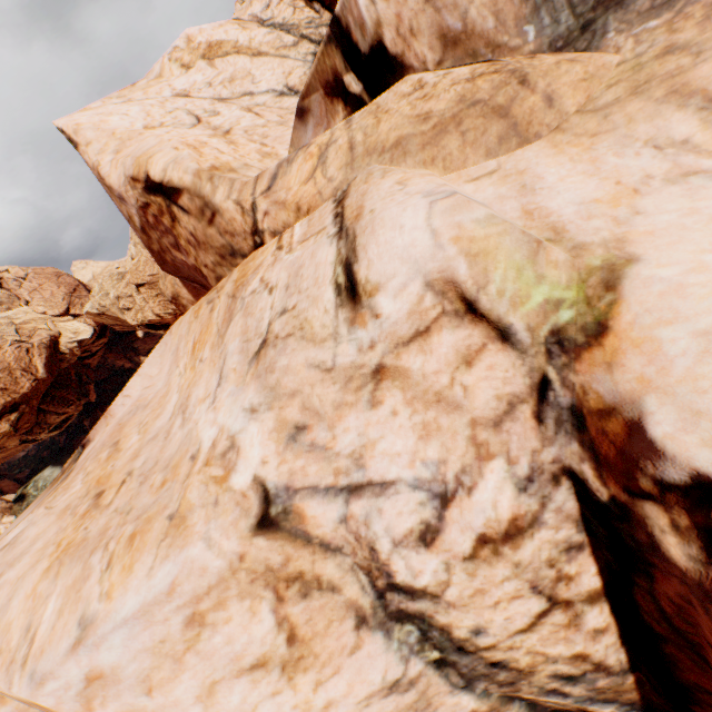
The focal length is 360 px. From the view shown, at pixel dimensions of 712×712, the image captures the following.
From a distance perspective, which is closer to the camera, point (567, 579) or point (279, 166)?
point (567, 579)

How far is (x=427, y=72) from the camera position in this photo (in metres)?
7.69

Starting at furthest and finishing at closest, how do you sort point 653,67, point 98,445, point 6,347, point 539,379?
1. point 6,347
2. point 98,445
3. point 653,67
4. point 539,379

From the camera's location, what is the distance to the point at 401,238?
5074mm

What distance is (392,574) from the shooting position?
5129 millimetres

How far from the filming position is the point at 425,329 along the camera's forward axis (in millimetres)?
4727

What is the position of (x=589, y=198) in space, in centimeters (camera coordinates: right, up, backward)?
(329, 222, -502)

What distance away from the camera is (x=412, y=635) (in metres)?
5.34

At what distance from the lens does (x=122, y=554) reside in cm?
523

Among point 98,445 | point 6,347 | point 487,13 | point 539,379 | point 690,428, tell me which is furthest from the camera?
point 6,347

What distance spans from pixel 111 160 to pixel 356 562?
543 inches

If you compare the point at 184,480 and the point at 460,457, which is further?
the point at 184,480

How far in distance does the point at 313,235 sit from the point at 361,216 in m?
1.45

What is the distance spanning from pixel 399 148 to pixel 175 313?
67372 millimetres

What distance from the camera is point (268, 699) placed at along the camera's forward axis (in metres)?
5.03

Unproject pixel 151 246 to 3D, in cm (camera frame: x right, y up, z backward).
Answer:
(-751, 403, -1310)

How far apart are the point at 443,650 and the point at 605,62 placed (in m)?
9.78

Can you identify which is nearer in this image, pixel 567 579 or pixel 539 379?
pixel 539 379

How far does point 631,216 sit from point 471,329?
2.46 m

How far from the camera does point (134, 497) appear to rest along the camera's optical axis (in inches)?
241

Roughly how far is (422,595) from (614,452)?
10.7ft

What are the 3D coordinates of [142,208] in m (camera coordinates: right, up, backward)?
(-6.77, 4.68, -11.31)

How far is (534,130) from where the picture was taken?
6.45 meters
